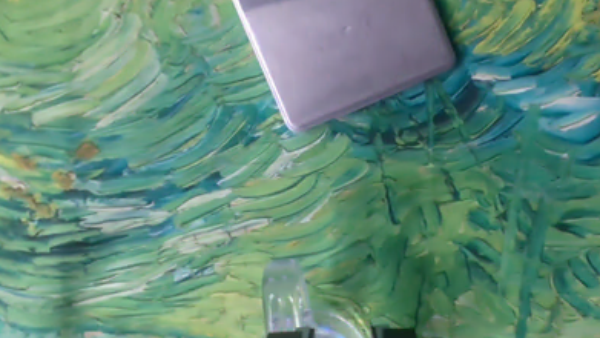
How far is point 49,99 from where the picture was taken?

About 417 mm.

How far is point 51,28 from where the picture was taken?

About 412 mm.

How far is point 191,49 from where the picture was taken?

About 408 mm.

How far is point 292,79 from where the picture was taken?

About 393 mm.

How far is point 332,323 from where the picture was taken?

About 416 mm.

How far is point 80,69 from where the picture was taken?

About 414 mm.

